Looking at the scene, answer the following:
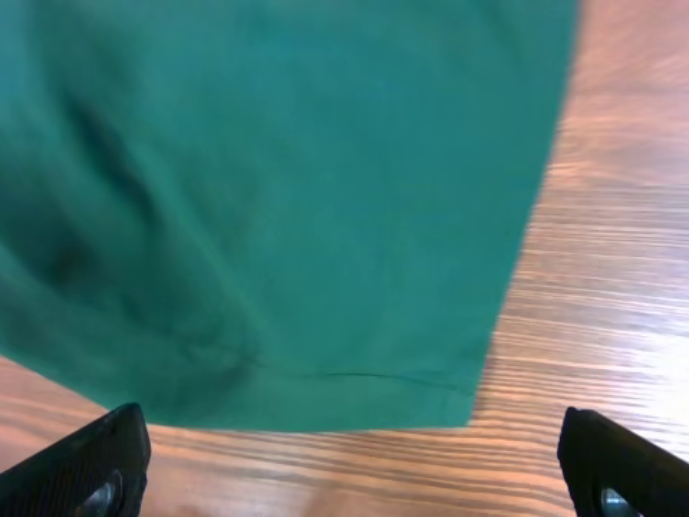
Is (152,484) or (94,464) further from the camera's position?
(152,484)

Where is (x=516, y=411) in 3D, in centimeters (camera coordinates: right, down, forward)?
(12.3, 10.9, 32.7)

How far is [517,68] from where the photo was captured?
246 mm

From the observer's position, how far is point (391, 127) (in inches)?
10.79

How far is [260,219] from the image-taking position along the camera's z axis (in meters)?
0.310

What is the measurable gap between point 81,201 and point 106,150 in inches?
1.86

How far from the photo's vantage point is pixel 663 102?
0.769ft

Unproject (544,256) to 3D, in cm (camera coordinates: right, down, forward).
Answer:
(12.3, -0.1, 28.1)

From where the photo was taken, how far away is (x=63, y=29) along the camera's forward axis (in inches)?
11.90

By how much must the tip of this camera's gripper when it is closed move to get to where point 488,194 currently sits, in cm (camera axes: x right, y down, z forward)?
(8.3, -7.3, 18.0)

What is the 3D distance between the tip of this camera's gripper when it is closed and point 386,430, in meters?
0.285

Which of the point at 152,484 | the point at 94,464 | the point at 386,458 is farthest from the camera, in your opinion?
the point at 152,484

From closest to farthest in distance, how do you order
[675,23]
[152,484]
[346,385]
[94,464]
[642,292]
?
[94,464]
[675,23]
[642,292]
[346,385]
[152,484]

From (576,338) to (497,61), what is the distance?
0.179 m

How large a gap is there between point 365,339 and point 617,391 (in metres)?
0.172

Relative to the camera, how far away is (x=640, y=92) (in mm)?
236

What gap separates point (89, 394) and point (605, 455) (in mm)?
420

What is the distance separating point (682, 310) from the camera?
270 mm

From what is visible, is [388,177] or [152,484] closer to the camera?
[388,177]

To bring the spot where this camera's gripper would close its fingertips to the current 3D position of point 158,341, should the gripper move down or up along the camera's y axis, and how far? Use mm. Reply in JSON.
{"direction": "down", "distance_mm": 29}

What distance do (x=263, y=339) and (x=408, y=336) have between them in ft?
0.345

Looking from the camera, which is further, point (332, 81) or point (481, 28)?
point (332, 81)

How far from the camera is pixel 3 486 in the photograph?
62 mm

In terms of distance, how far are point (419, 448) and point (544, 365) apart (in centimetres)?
12.1

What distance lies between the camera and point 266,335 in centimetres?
34.0

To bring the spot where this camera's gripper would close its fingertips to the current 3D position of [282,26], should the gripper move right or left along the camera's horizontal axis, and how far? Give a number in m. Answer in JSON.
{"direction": "left", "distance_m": 0.040}

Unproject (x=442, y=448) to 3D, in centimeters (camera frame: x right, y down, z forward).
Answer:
(7.6, 14.7, 35.7)
